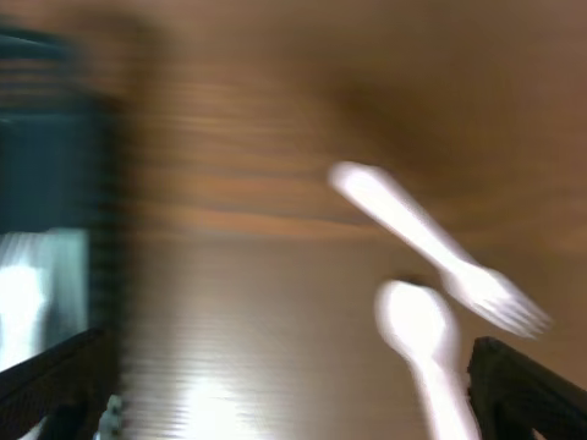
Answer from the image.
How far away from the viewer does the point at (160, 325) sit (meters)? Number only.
0.277

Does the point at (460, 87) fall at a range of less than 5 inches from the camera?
No.

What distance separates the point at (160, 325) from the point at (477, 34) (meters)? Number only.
0.312

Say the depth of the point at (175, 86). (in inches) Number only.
11.3

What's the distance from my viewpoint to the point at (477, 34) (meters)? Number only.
0.291

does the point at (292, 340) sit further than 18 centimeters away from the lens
Yes.

